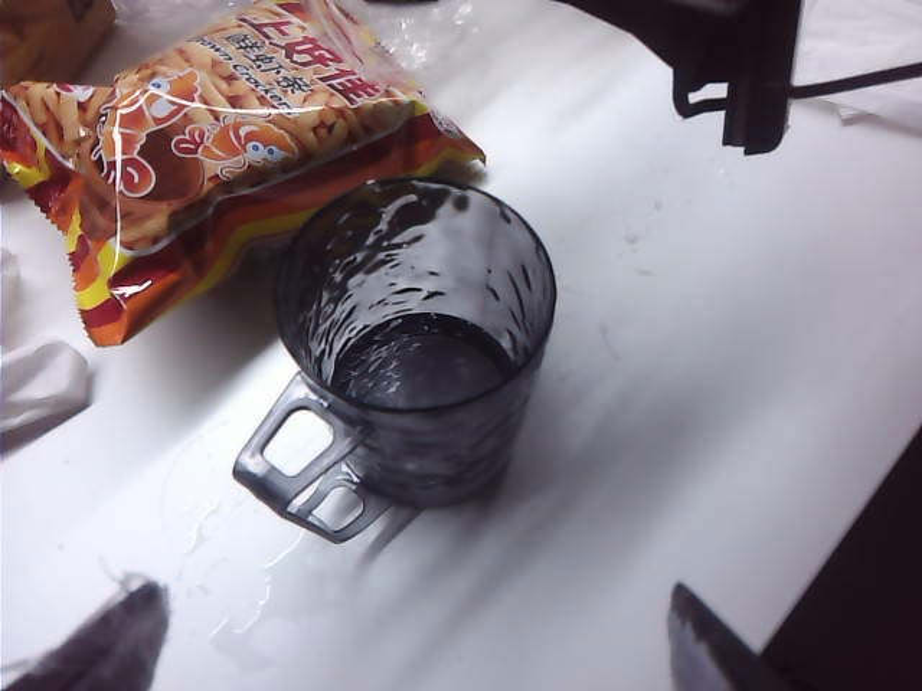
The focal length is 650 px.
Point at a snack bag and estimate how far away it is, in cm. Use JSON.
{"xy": [218, 137], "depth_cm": 24.2}
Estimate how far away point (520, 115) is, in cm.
34.6
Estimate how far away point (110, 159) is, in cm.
23.2
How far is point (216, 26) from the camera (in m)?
0.289
